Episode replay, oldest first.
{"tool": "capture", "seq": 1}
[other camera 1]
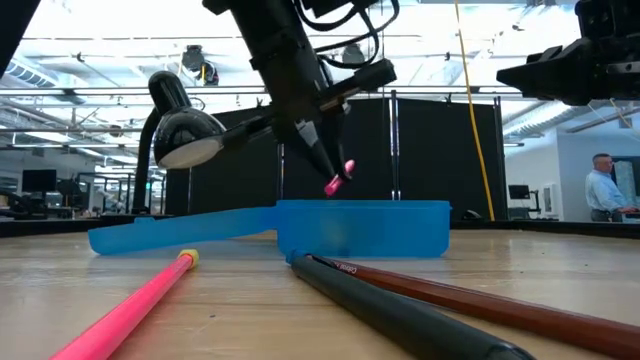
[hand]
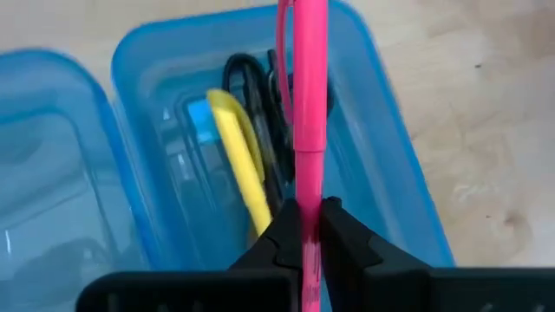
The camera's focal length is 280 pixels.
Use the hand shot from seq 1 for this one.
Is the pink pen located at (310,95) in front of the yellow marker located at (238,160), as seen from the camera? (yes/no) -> yes
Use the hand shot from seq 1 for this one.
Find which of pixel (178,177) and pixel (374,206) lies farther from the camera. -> Farther: pixel (374,206)
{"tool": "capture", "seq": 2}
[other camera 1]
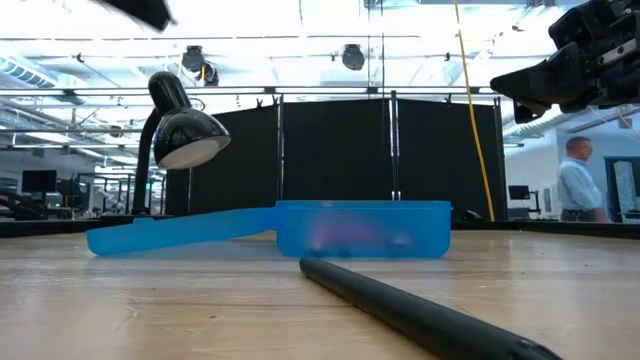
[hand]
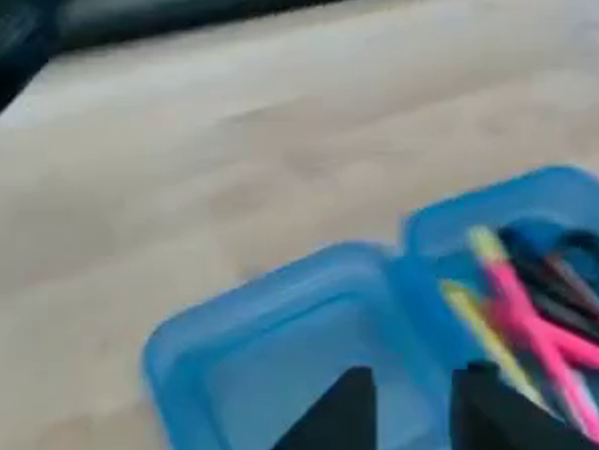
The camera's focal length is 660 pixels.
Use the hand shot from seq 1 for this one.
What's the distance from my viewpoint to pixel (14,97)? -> Maybe 5.7 inches.
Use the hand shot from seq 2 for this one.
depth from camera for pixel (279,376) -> 12.7 inches, roughly.
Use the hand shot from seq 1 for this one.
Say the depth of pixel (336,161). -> 7.6 inches from the camera.
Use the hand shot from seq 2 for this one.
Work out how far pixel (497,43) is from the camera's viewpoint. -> 20.9 inches, roughly.
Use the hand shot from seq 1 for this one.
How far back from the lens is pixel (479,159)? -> Roughly 9.3 inches.
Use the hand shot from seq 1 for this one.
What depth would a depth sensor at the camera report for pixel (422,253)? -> Close to 7.3 inches.
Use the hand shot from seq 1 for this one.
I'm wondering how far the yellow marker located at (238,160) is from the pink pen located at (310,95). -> Close to 3.1 inches.
